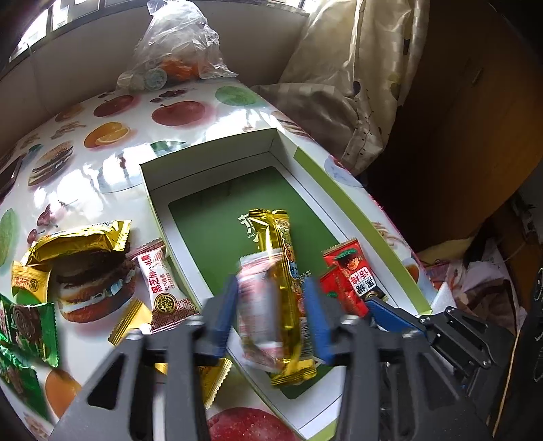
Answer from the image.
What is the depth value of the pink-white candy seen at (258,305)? 10.5 cm.
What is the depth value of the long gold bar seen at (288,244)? 15.5 cm.
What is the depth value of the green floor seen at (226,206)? 18.3 cm.
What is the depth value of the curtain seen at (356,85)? 40.4 cm.
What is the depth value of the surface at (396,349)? 5.8 cm.
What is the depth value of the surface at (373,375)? 4.6 cm.
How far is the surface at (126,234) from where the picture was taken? 13.9 cm.
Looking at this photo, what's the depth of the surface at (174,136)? 22.3 cm.
